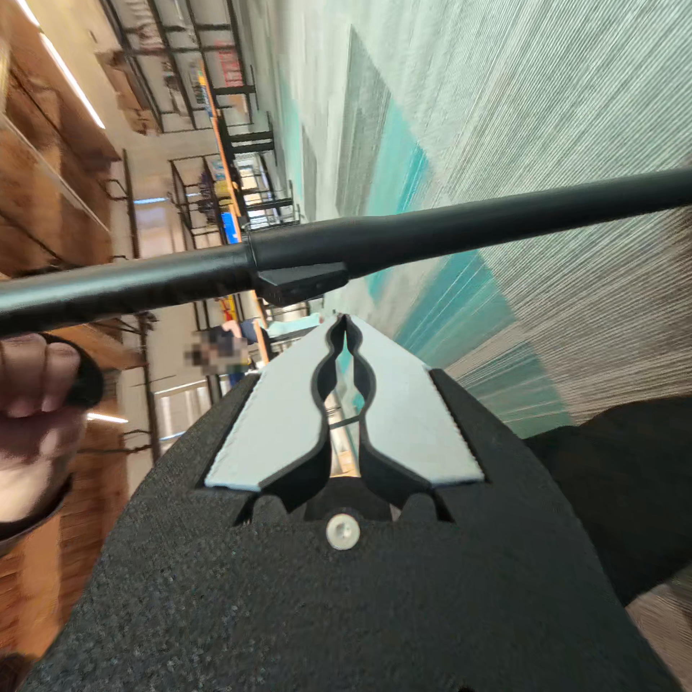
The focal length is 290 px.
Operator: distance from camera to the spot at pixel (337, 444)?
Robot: 442.4 cm.
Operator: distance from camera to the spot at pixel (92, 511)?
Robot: 366.1 cm.
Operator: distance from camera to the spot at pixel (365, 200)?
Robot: 156.4 cm.
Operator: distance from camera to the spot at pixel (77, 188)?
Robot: 497.8 cm.
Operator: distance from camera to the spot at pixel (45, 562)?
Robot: 281.8 cm.
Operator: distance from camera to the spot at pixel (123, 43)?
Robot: 450.5 cm.
